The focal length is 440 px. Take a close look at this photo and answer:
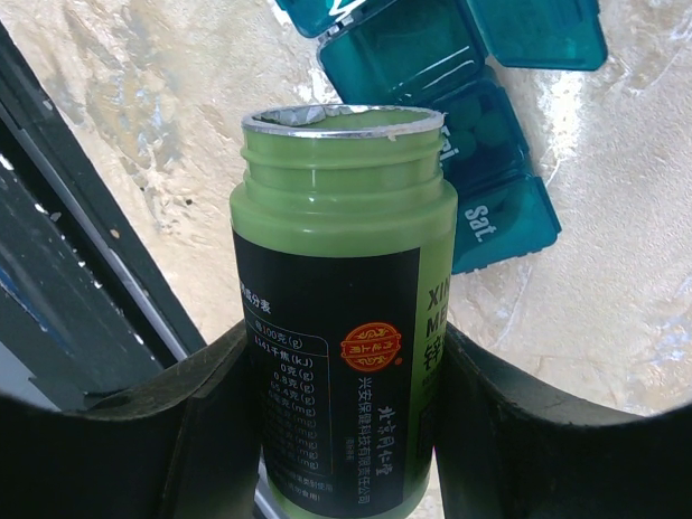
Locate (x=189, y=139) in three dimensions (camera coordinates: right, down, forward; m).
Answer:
(-0.060, -0.046, 0.171)

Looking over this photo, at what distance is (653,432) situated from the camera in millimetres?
40

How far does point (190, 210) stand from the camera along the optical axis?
193 mm

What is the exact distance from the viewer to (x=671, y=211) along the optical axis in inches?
5.63

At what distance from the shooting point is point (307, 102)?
0.150 metres

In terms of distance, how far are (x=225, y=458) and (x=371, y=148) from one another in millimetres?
69

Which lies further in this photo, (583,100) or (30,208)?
(30,208)

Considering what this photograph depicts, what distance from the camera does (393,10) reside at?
111mm

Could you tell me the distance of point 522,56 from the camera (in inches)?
3.75

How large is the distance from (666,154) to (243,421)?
14.5 cm

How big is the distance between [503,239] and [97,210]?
196mm

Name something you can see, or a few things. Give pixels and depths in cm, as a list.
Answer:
- uncapped green bottle (338, 327): 8.8 cm

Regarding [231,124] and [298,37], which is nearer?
[298,37]

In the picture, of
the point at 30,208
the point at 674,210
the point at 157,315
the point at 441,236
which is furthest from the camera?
the point at 157,315

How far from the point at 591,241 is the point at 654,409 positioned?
4.13 inches

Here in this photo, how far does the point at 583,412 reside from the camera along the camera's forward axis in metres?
0.065

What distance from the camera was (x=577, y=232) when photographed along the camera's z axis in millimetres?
155

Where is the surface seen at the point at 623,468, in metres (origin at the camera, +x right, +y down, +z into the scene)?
(0.029, 0.022, 0.044)
